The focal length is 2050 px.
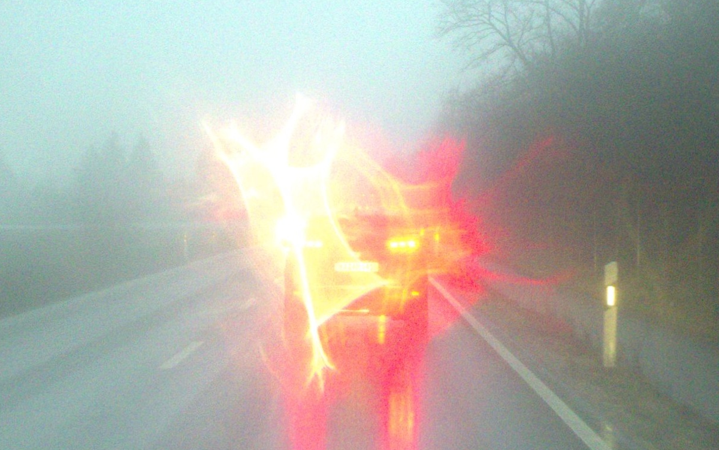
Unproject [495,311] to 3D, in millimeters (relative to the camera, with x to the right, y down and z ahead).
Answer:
(1581, 994, 23794)

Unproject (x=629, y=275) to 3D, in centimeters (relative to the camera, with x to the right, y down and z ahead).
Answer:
(269, 50, 2040)

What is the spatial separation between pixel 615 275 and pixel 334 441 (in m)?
4.81

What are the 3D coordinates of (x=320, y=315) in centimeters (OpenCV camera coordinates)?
(-46, 105, 2387)

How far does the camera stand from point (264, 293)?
78.1 feet

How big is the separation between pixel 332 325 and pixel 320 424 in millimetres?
1143

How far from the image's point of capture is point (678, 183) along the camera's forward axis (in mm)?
48314

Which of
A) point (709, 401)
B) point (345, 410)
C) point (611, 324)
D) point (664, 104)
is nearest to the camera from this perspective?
point (709, 401)

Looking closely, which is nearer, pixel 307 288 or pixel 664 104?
pixel 307 288

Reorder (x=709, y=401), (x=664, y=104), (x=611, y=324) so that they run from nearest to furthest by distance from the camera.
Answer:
(x=709, y=401)
(x=611, y=324)
(x=664, y=104)

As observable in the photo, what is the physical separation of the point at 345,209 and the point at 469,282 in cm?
167

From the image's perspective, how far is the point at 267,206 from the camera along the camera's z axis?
24151 millimetres

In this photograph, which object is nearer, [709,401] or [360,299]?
[709,401]

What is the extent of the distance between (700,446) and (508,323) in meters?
10.7

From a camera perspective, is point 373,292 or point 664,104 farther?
point 664,104

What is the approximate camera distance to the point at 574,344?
20352mm

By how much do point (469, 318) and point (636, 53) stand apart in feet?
108

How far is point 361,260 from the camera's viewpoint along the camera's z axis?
2379 cm

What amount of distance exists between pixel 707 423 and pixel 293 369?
8.53 metres

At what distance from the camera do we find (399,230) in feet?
78.3

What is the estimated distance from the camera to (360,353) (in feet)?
78.6

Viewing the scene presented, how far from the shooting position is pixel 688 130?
52548mm

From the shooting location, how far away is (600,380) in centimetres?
1981
